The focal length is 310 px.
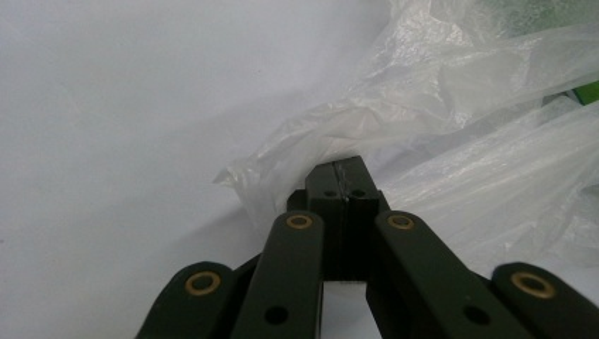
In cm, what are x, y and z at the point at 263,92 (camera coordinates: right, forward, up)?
(-1.4, 12.1, 3.0)

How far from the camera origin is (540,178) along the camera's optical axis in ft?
0.466

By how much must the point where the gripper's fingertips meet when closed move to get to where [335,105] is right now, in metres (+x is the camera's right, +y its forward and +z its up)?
(0.003, 0.001, 0.030)

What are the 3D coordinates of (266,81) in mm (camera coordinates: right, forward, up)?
(-13, 122, 35)

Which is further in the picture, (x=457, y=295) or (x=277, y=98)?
(x=277, y=98)

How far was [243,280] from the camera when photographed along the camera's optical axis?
6.5cm

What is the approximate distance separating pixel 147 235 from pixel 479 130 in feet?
0.468

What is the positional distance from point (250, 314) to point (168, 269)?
6.1cm

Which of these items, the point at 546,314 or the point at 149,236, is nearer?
the point at 546,314

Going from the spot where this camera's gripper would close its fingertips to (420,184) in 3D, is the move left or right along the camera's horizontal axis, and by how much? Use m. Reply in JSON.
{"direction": "right", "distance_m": 0.036}

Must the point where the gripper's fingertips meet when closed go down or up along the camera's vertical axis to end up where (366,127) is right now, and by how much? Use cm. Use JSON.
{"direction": "up", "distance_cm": 2.2}

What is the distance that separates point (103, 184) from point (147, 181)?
0.013 m

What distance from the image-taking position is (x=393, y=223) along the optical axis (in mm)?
71

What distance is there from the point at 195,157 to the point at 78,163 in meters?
0.037

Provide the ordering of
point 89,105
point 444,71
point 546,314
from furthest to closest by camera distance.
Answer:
point 444,71, point 89,105, point 546,314

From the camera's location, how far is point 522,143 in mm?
142

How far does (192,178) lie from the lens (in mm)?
107

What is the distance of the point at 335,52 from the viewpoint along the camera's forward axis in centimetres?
13.4

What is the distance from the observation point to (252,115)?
0.386 feet

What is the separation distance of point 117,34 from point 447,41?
5.54 inches

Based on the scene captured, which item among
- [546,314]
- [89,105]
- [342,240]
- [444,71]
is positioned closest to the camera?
[546,314]

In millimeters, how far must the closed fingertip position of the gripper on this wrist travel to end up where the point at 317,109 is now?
29

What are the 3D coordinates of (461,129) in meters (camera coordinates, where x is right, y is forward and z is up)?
(0.072, 0.135, 0.017)

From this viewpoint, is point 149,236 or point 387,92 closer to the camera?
point 149,236

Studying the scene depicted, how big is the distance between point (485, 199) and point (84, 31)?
0.553 ft

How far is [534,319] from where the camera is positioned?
1.91 inches

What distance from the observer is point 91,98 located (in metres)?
0.104
